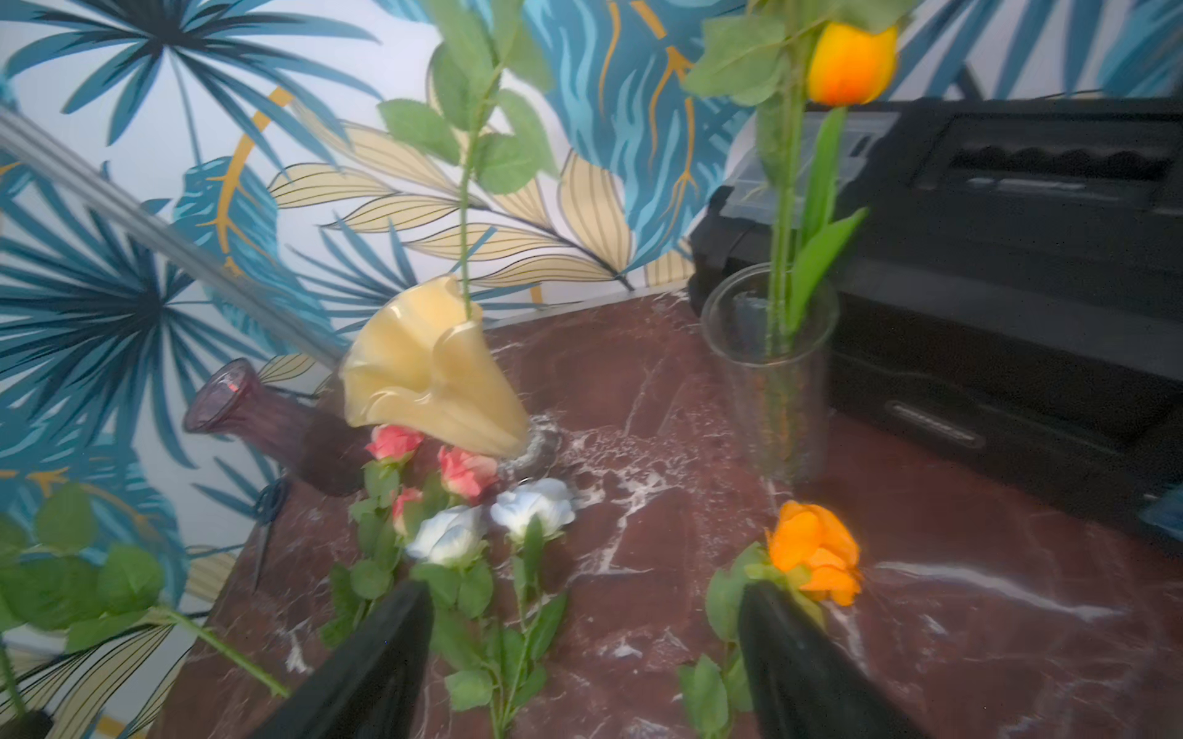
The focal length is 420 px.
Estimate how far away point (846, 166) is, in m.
0.321
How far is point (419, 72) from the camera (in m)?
0.446
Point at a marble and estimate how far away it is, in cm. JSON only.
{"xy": [1012, 624], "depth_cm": 28.6}
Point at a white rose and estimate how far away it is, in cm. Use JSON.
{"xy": [450, 534], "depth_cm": 44.9}
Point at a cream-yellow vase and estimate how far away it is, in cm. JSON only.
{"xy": [413, 334], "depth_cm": 42.7}
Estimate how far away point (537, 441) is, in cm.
50.3
